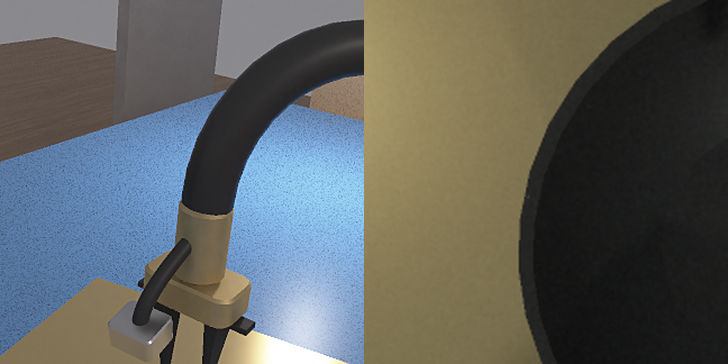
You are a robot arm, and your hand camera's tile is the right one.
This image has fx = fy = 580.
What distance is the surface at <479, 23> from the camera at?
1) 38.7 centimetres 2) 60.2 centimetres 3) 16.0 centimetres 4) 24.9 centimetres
3
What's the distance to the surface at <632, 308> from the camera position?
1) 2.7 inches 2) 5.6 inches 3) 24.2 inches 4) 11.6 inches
2
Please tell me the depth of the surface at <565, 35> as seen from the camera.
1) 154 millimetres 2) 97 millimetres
1
